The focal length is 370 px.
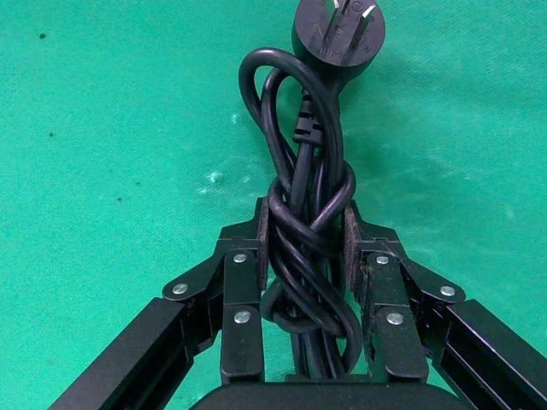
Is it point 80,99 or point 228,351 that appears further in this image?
point 80,99

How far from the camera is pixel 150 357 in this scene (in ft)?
0.299

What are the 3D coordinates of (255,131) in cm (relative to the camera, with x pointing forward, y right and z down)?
(18.1, -0.9, -3.6)

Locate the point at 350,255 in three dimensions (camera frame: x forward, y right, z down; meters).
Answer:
(0.140, 0.029, 0.019)

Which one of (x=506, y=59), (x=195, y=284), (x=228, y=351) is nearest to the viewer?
(x=228, y=351)

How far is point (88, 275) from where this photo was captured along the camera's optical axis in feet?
0.662

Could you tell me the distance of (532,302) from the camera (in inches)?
6.95

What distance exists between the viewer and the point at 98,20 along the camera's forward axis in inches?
7.24

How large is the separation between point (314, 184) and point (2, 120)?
166mm

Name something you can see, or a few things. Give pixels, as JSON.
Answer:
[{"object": "knotted black power cord", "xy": [305, 171]}]

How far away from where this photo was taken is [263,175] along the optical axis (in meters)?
0.183

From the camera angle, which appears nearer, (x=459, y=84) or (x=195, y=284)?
(x=195, y=284)

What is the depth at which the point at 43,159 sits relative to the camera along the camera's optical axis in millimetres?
196

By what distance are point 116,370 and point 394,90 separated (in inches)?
6.13

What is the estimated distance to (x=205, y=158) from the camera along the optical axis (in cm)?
18.5

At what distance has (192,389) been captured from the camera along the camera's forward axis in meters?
0.203

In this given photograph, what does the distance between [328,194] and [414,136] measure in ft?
0.182

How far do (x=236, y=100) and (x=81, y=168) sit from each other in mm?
88
